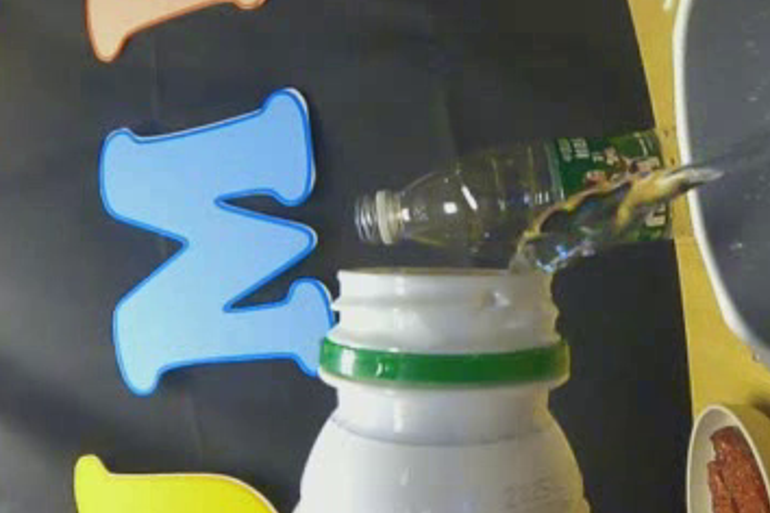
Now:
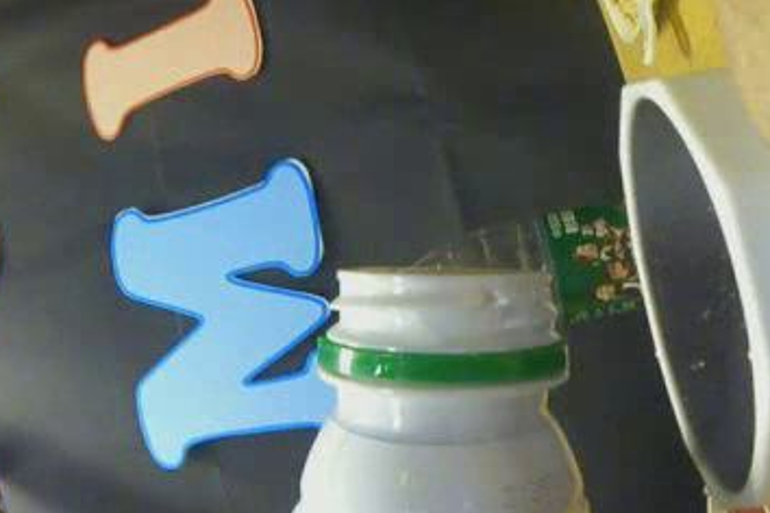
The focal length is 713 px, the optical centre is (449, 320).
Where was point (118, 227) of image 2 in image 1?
[108, 147]
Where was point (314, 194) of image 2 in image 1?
[310, 123]
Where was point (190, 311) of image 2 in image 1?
[175, 235]
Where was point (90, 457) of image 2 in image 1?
[60, 380]
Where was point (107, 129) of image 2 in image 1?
[106, 51]
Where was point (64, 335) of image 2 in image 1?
[43, 255]
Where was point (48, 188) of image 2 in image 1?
[40, 106]
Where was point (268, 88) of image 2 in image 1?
[272, 18]
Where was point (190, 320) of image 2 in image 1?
[174, 244]
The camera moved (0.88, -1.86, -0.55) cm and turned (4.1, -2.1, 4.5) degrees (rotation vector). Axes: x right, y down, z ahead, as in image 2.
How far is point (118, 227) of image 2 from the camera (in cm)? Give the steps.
Same point in image 1: (108, 147)
Lens distortion: too large to triangulate
Depth ≈ 88.4 cm
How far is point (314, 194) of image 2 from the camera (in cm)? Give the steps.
Same point in image 1: (310, 123)
Lens distortion: too large to triangulate
Depth ≈ 82.9 cm
